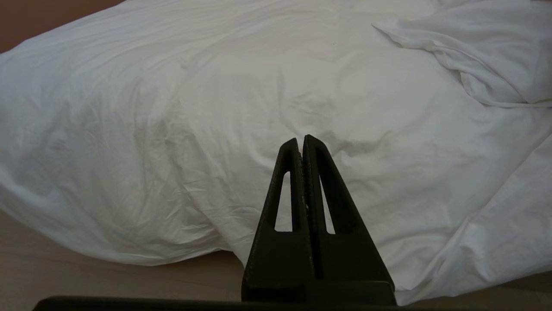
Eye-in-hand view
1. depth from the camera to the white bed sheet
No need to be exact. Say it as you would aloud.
Fifty-three centimetres.
